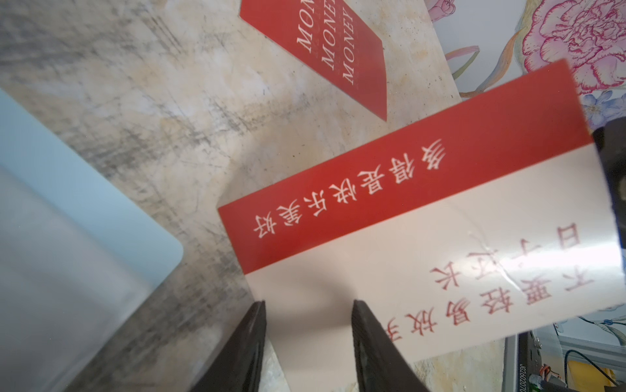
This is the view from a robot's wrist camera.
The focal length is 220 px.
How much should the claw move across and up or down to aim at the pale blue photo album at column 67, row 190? left by 0.076 m and up by 0.057 m
